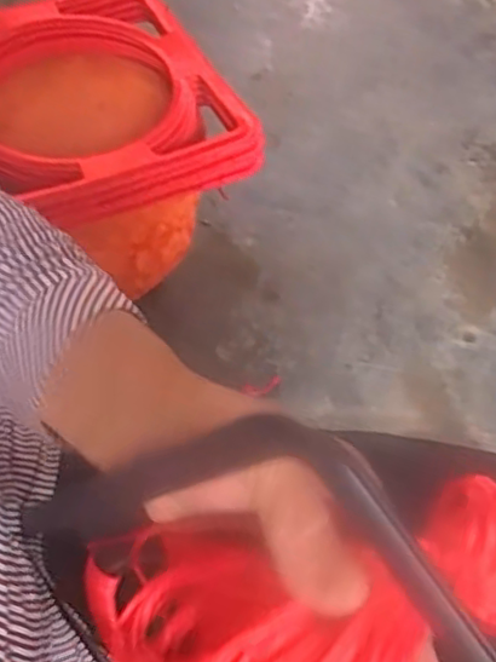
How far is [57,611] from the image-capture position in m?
0.437

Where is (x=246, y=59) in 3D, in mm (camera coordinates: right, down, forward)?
(-4, -506, 1384)

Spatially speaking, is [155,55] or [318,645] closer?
[318,645]

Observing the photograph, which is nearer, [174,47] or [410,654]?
[410,654]

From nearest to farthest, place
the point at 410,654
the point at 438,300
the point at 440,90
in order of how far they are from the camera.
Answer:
the point at 410,654, the point at 438,300, the point at 440,90

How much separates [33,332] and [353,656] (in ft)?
0.638

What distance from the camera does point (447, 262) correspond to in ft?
3.737

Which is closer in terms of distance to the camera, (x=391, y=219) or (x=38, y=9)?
(x=38, y=9)

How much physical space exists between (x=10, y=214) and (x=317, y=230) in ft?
2.673

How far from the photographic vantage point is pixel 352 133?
128.3 cm

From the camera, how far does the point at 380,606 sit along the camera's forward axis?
0.737 feet

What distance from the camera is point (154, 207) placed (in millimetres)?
822

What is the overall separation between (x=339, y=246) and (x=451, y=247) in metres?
0.179

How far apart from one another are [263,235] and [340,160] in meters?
0.223

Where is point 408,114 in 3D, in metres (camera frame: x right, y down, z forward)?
(0.282, -0.382, 1.313)

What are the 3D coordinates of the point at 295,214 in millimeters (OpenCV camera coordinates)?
(75, -183, 1171)

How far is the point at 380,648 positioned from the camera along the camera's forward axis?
0.220 m

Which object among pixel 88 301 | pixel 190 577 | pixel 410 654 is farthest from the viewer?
pixel 88 301

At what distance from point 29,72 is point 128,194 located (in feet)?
0.828

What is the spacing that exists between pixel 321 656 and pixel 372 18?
143.2 cm

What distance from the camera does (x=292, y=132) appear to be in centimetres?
129.2

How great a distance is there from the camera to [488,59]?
4.693ft

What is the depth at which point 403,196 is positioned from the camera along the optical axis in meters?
1.199
